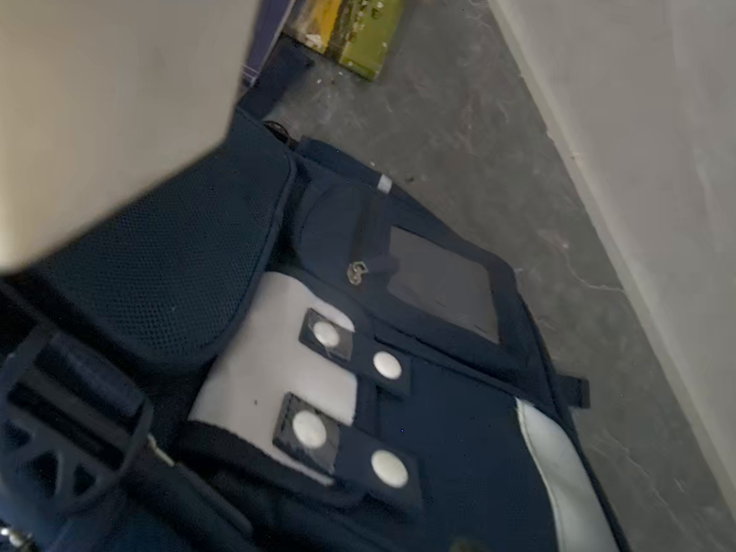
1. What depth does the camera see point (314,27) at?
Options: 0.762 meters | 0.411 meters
0.411 meters
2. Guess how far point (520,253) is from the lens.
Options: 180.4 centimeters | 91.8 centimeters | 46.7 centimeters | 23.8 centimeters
46.7 centimeters
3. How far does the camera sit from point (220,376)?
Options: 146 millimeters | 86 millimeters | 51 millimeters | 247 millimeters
146 millimeters
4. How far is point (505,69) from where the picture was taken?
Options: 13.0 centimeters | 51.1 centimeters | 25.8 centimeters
51.1 centimeters
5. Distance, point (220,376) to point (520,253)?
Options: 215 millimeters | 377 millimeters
377 millimeters
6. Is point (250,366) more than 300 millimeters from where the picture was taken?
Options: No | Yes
No
